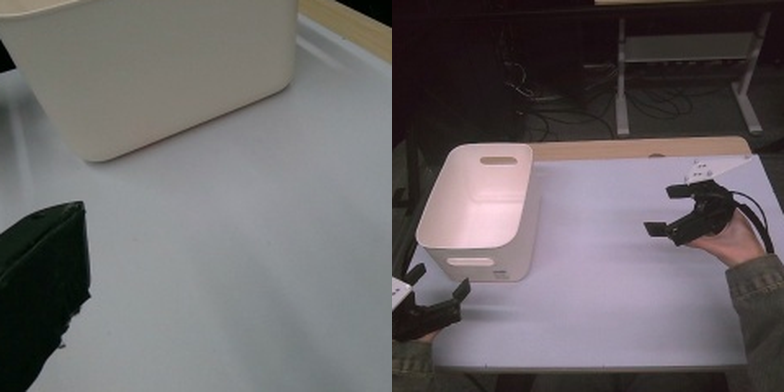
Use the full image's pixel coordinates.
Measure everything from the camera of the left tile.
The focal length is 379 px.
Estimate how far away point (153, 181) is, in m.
0.337
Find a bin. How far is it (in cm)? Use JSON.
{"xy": [153, 56], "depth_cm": 30.0}
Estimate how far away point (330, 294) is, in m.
0.251
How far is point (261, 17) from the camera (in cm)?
32.3
